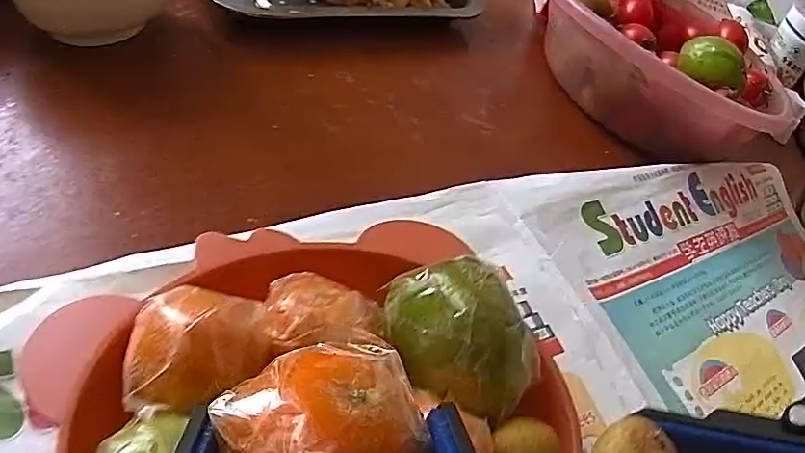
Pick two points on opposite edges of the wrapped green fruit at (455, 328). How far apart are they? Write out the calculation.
Real size: about 5.2 cm
Opposite edges: (427, 266), (500, 424)
Size in the image = sqrt((500 - 427)^2 + (424 - 266)^2) = 174 px
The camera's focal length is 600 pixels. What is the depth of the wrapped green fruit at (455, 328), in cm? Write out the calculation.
Depth = focal length * real size / size in the image = 600 * 5.2 / 174 = 17.9 cm
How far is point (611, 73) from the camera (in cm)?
31.3
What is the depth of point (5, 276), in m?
0.204
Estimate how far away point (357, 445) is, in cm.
10.6
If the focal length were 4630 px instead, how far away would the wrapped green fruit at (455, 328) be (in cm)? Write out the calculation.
Depth = focal length * real size / size in the image = 4630 * 5.2 / 174 = 138.4 cm
